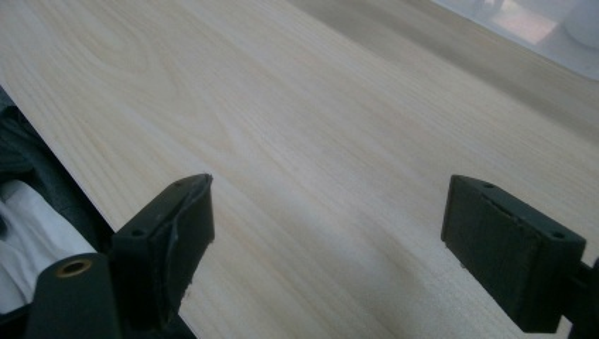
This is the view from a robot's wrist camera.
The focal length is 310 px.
Q: Is the distance from the camera to the surface at (232, 74) greater than the distance to the surface at (425, 310)?
A: yes
Q: Is the distance from the camera to the surface at (574, 69) greater than the distance to the surface at (259, 197)?
A: yes
Q: distance camera the surface at (318, 76)
A: 6.5 in
